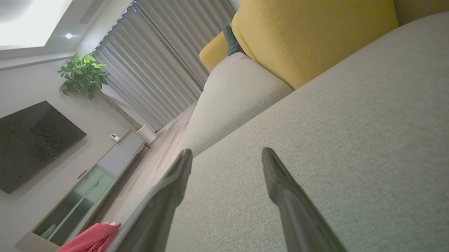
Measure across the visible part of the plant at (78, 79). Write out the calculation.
Real size ≈ 81.5 cm
Endpoints: (64, 94), (97, 61)
Apparent size = sqrt((97 - 64)^2 + (94 - 61)^2) = 47 px
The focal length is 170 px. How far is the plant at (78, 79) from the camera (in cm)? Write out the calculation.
Distance = focal length * real size / apparent size = 170 * 81.5 / 47 = 294.8 cm
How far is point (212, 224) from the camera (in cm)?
26.4
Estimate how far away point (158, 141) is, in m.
3.23
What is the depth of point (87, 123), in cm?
287.9
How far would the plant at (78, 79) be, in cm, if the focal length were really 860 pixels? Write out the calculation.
Distance = focal length * real size / apparent size = 860 * 81.5 / 47 = 1491.3 cm
